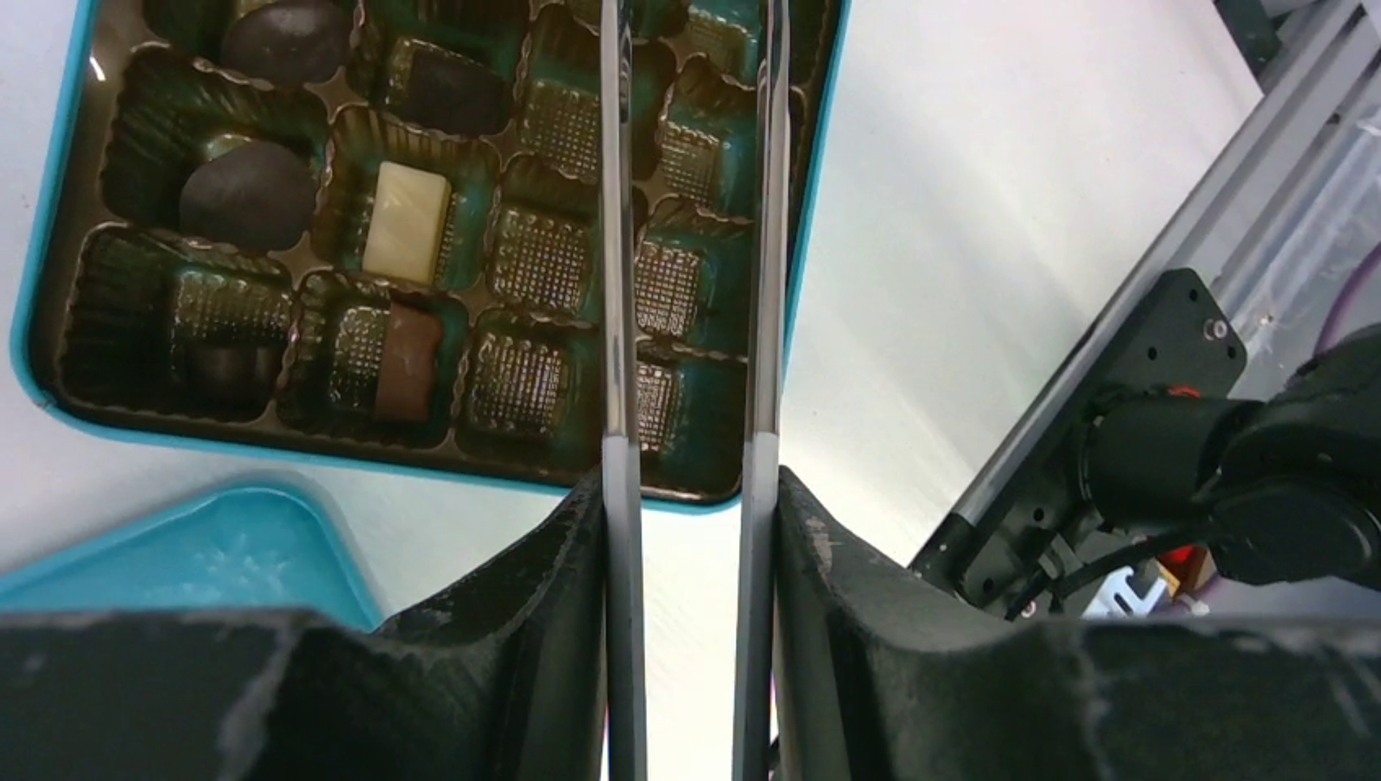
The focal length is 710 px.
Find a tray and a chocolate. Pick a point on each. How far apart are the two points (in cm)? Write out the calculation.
Tray: at (135, 288), depth ≈ 16.8 cm
Chocolate: at (246, 202), depth ≈ 18.5 cm
Offset in the image plane ≈ 3.0 cm
Depth offset = 18.5 − 16.8 = 1.7 cm
Straight-line distance = √(offset in the image plane² + depth offset²) = √(3.0² + 1.7²) = 3.4 cm
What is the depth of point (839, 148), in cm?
28.1
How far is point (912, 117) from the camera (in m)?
0.293
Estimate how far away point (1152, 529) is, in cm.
29.2
